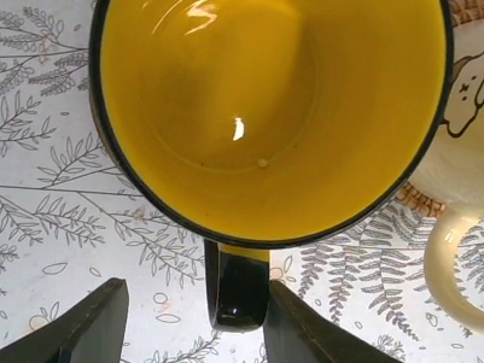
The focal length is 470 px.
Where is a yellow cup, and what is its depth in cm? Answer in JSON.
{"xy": [269, 70], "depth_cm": 17.0}
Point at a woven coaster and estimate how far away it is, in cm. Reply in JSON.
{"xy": [476, 6], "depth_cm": 19.5}
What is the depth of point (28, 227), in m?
0.208
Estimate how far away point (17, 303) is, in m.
0.216
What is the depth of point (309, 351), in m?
0.089
